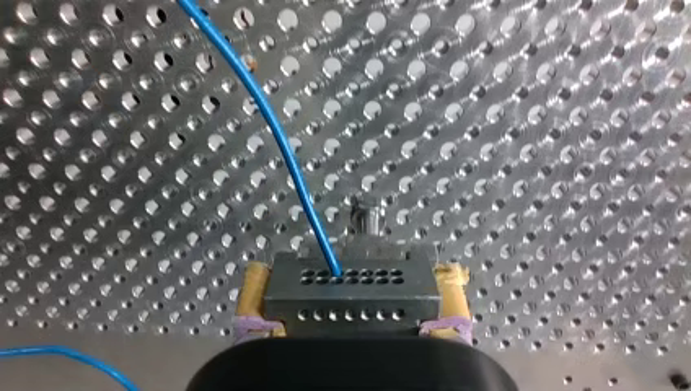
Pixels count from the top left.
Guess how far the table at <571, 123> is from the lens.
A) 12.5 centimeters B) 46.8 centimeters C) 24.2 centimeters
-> C
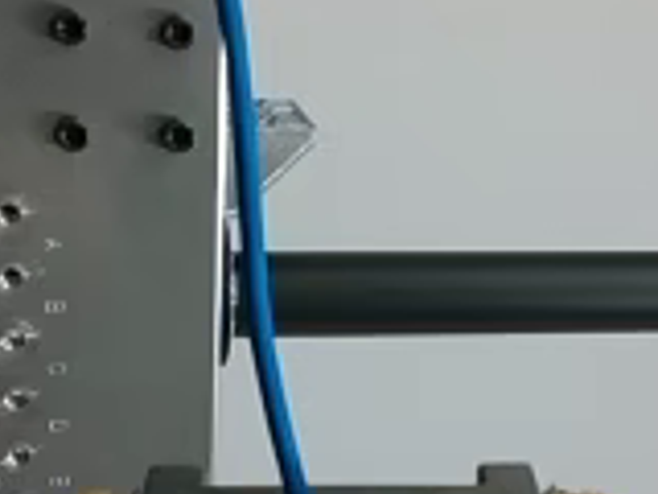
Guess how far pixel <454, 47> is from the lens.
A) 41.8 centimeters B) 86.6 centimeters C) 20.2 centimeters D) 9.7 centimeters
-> A
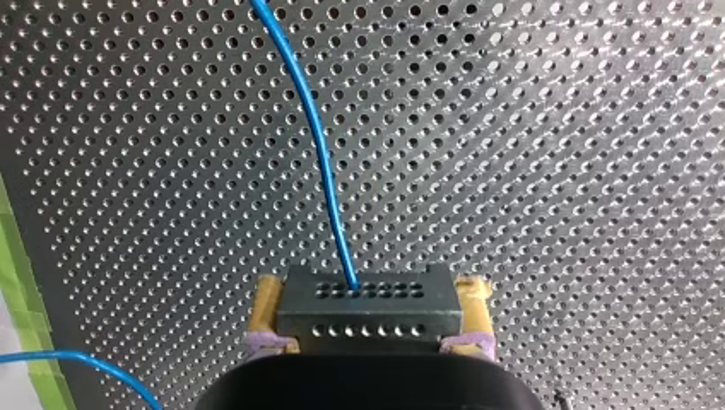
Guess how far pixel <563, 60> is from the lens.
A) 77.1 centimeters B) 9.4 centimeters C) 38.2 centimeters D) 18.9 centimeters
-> C
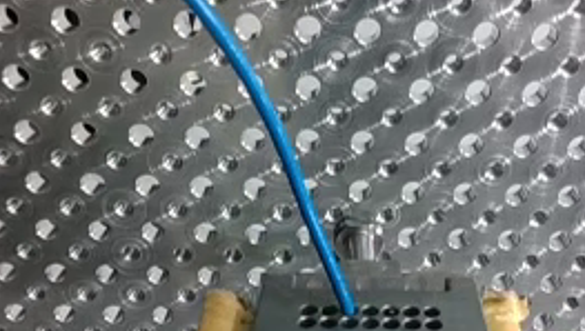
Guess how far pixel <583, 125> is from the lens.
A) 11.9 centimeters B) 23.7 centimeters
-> B
